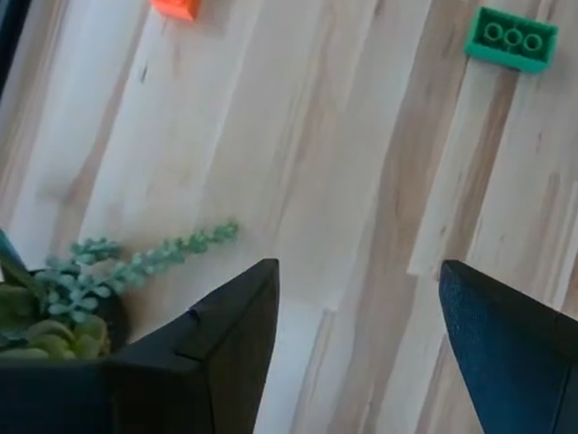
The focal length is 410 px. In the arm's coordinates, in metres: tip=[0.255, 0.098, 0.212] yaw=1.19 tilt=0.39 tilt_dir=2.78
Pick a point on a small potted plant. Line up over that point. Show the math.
Small potted plant: pixel (36, 309)
Spot straight below the gripper: (346, 245)
Offset right in the picture: about -0.200 m
Offset up in the picture: about -0.037 m
Picture right, in the arm's axes = (cos(yaw), sin(yaw)) = (cos(1.19), sin(1.19)) = (0.372, 0.928)
Picture up, in the arm's axes = (-sin(yaw), cos(yaw)) = (-0.928, 0.372)
Move = offset right * picture right + offset up * picture up = -0.200 * (0.372, 0.928) + (-0.037) * (-0.928, 0.372) = (-0.040, -0.199) m
New position = tip + move = (0.255, 0.098) + (-0.040, -0.199) = (0.215, -0.101) m
Length of the move = sqrt((-0.040)^2 + (-0.199)^2) = 0.203 m
Lined up already (within 0.02 m)? 0.203 >= 0.02, so no
